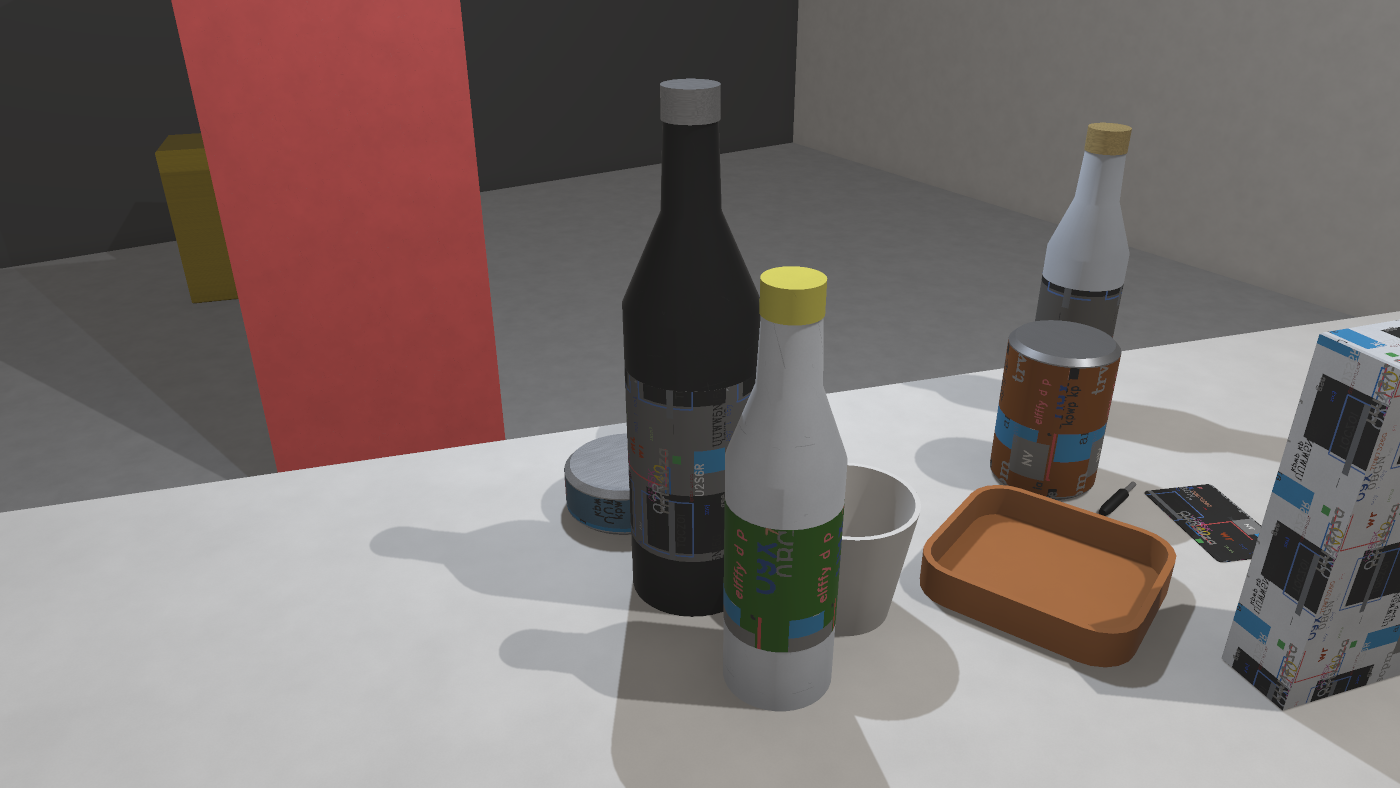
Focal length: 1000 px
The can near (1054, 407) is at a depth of 673 millimetres.
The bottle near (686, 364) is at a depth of 521 millimetres.
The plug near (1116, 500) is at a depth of 694 millimetres.
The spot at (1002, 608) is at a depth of 578 millimetres.
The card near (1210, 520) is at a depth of 684 millimetres.
